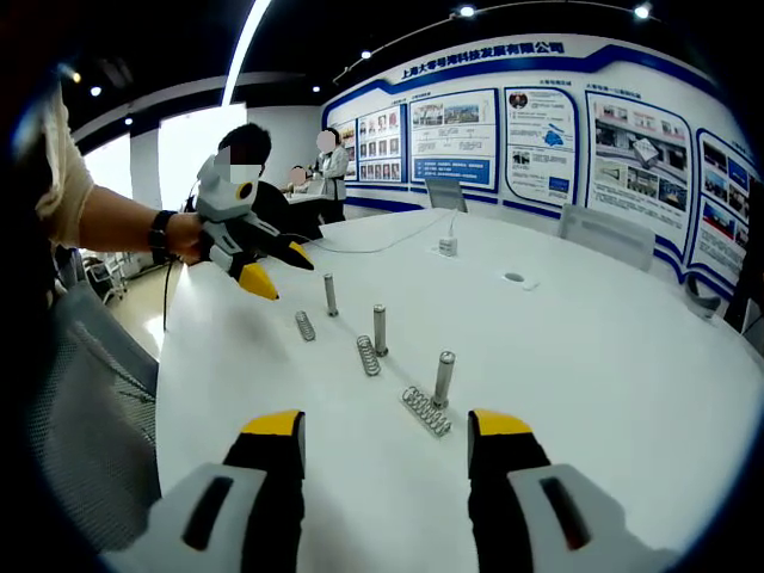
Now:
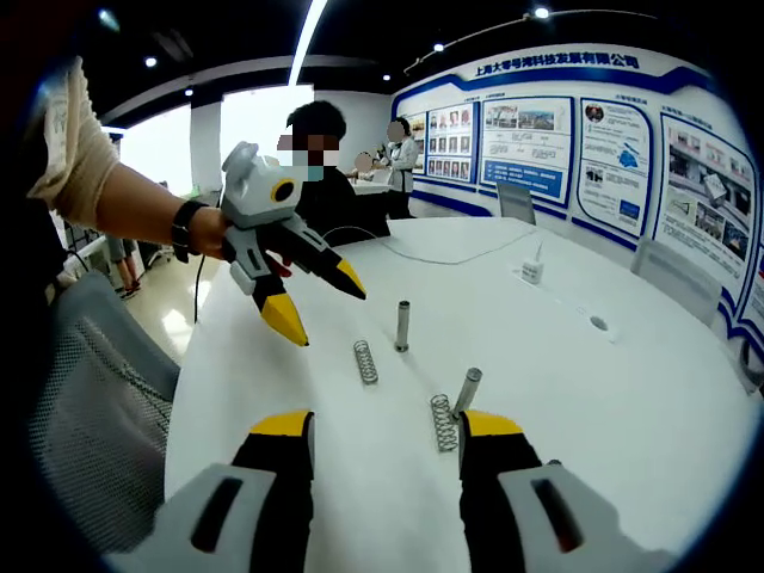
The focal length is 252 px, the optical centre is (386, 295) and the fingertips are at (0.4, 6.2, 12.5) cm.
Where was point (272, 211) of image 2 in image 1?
[237, 207]
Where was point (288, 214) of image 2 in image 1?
[247, 211]
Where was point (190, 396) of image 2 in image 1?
[172, 394]
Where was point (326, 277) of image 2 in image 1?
[281, 257]
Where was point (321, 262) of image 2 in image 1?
[276, 245]
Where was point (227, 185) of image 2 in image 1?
[200, 189]
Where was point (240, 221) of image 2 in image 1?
[214, 215]
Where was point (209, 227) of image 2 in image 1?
[185, 226]
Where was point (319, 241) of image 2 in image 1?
[272, 230]
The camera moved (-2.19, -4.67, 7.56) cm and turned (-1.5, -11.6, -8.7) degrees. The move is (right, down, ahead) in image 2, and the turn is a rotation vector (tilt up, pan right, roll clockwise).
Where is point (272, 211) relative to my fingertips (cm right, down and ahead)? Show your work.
Match in image 1: (237, 207)
Lens distortion: too large to triangulate
Depth by eye ≈ 22.0 cm
Right of the camera ≈ -11.2 cm
Down from the camera ≈ -8.2 cm
From the fingertips = (right, down, depth) − fingertips = (-11.2, -8.2, 22.0) − (0.4, 6.2, 12.5) = (-11.6, -14.4, 9.5) cm
Is that point where the fingertips would close? no
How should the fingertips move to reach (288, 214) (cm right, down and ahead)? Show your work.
Match in image 1: (247, 211)
Lens distortion: too large to triangulate
Depth by eye ≈ 24.8 cm
Right of the camera ≈ -10.6 cm
Down from the camera ≈ -8.8 cm
From the fingertips = (right, down, depth) − fingertips = (-10.6, -8.8, 24.8) − (0.4, 6.2, 12.5) = (-11.0, -15.0, 12.3) cm
Is that point where the fingertips would close? no
